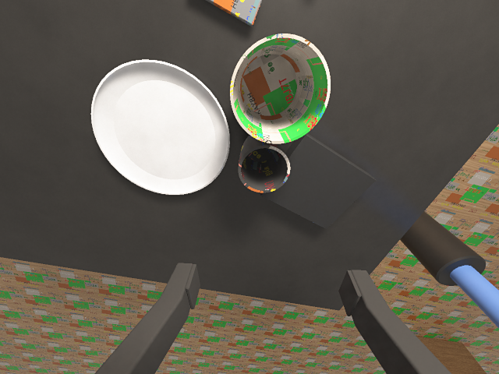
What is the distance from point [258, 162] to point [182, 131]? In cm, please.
Approximately 11.5 cm.
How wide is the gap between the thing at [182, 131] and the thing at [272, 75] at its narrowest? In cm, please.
Approximately 2.6 cm.
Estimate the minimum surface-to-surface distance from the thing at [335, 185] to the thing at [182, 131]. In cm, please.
Approximately 6.9 cm.
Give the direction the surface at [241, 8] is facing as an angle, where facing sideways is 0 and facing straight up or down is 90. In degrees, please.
Approximately 90 deg.
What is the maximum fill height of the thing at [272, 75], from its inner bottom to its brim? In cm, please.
Approximately 9.5 cm.
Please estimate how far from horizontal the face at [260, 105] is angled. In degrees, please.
Approximately 0 deg.
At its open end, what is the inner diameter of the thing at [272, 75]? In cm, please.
Approximately 7.9 cm.
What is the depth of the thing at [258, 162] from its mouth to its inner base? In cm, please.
Approximately 7.5 cm.
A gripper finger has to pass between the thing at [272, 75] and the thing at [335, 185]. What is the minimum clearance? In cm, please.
Approximately 3.4 cm.
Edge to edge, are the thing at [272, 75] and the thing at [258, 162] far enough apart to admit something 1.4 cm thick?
No.
